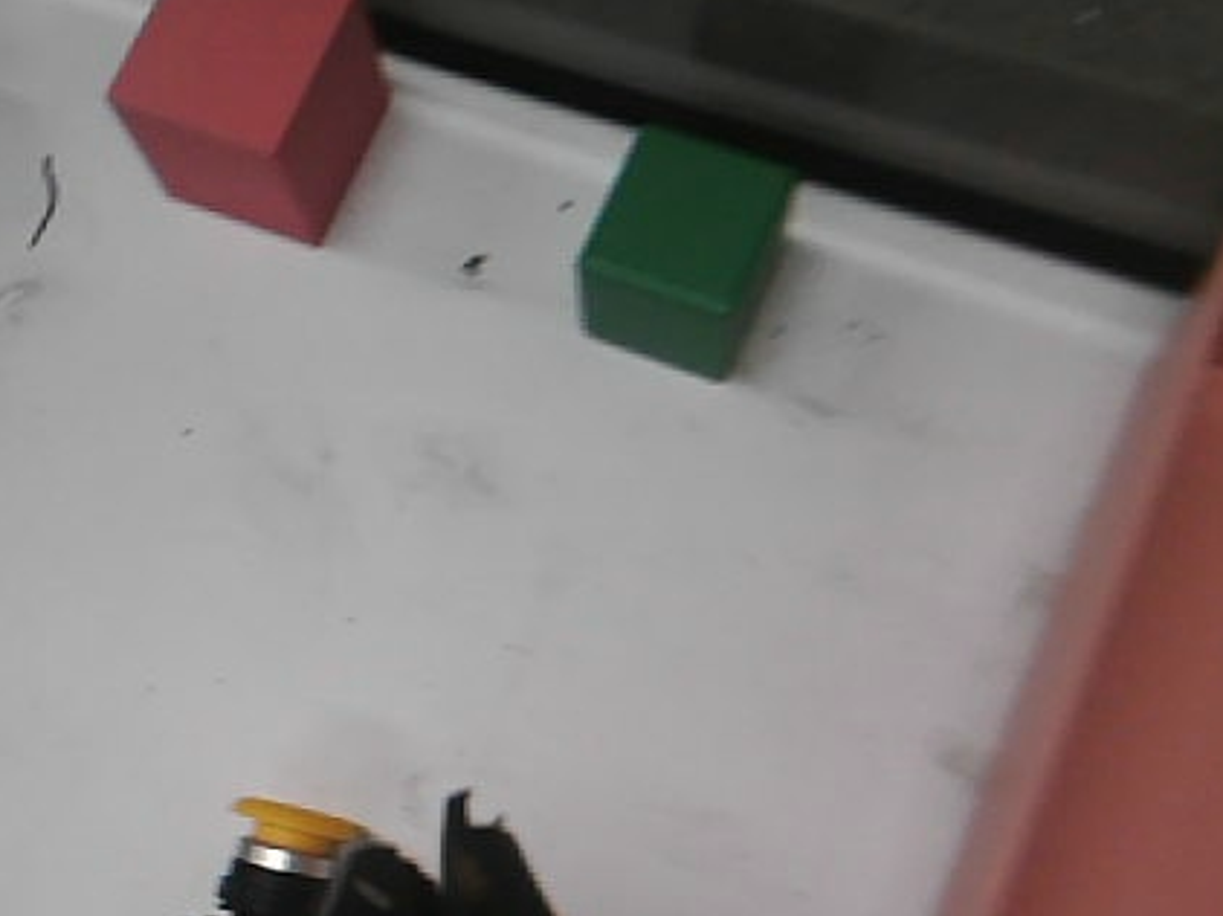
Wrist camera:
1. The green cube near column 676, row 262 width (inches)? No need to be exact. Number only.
2
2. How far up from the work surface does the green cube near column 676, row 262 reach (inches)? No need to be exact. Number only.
2
